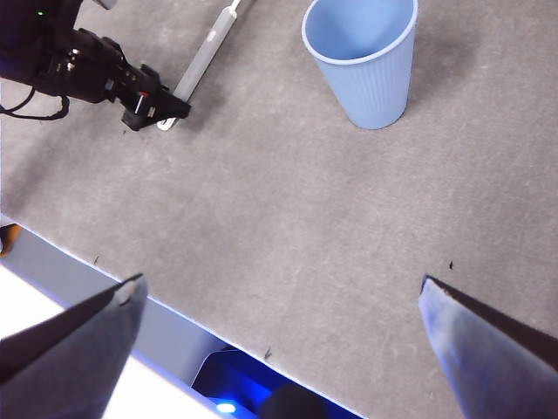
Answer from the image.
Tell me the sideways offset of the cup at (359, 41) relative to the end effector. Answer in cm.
6.4 cm right.
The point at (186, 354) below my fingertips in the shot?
Yes.
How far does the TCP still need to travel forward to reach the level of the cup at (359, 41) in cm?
Approx. 25.5 cm.
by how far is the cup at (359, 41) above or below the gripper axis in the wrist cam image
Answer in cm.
8.3 cm up.
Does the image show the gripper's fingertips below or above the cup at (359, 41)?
Below.
